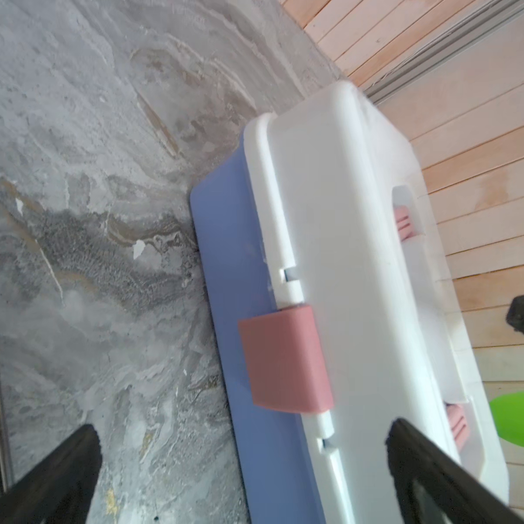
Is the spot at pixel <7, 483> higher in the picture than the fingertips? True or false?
False.

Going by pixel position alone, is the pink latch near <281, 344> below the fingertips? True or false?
False.

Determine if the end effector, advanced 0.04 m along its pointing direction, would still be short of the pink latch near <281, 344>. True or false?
true

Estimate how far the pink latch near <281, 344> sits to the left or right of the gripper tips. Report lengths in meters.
About 0.021 m to the right.

